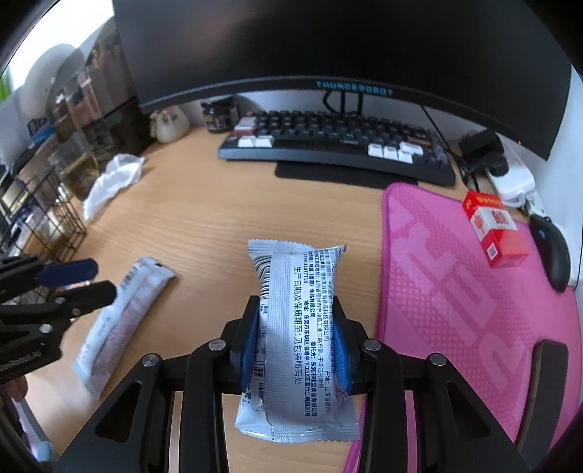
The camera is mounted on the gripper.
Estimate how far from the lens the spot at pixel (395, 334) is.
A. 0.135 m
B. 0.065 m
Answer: A. 0.135 m
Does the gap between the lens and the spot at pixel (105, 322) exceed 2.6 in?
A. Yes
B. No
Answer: A. Yes
